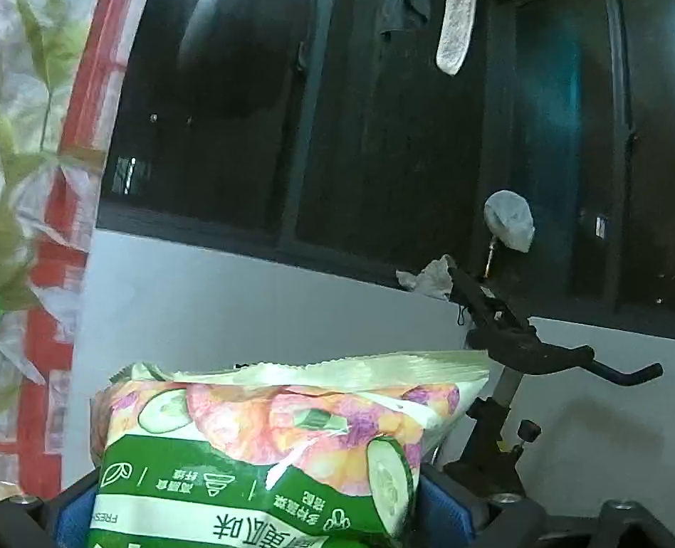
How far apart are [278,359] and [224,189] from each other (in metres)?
0.480

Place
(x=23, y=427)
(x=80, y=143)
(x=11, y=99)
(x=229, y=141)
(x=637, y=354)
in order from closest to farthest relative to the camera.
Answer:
(x=11, y=99) < (x=23, y=427) < (x=80, y=143) < (x=637, y=354) < (x=229, y=141)

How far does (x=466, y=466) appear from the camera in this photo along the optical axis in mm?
1195

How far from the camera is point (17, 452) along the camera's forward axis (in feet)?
2.184

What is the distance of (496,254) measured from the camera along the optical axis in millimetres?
1701

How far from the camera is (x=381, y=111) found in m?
1.653

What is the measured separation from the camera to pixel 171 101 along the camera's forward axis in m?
1.318

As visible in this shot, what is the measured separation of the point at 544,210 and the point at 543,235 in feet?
0.296

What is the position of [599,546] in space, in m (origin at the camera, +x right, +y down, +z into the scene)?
(0.044, 0.041, 0.070)

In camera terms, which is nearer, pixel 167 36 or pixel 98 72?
pixel 98 72

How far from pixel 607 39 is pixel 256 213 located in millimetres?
1317

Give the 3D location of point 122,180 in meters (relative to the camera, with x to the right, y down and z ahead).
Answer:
(-0.527, -0.245, 1.236)

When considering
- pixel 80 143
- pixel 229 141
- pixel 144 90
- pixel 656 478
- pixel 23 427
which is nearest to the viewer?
pixel 23 427

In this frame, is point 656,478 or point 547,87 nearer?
point 656,478

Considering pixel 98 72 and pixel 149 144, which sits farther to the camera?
pixel 149 144

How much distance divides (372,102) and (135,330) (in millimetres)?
1026

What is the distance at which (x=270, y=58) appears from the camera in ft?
4.806

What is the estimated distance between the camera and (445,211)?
5.739 feet

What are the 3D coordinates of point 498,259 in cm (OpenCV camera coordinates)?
(53.3, -5.7, 170.0)

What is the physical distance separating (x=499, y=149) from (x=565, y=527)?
74.29 inches

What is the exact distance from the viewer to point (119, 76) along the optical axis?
0.801 metres

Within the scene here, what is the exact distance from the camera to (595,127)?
1.557 meters

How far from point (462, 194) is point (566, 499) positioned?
3.402ft
